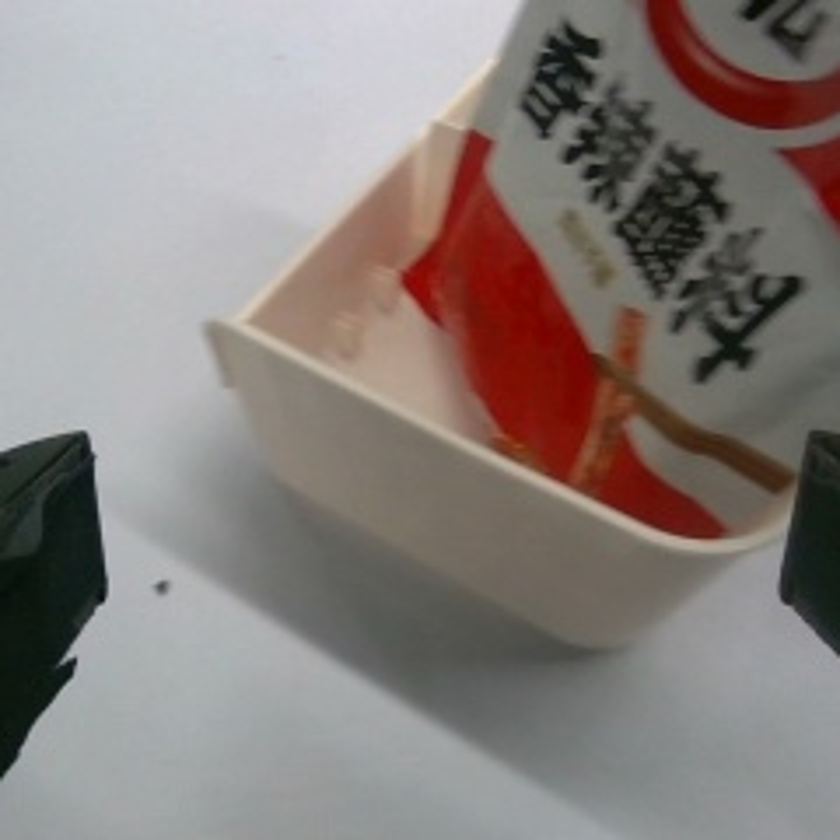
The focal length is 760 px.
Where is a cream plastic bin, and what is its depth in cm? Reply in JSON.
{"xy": [337, 456], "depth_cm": 19.2}
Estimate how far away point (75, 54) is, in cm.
39.1
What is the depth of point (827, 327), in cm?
13.0
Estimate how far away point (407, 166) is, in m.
0.26
